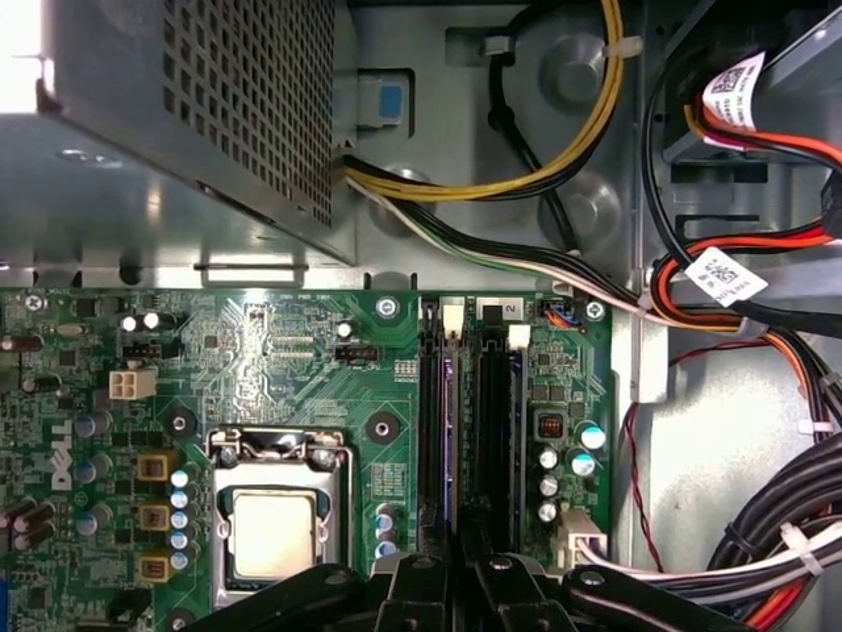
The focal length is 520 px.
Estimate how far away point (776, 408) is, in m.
0.194
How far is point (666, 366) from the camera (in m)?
0.186
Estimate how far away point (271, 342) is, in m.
0.189
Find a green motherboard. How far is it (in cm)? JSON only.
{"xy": [205, 444], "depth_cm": 19.0}
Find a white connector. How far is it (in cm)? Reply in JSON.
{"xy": [576, 527], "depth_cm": 16.4}
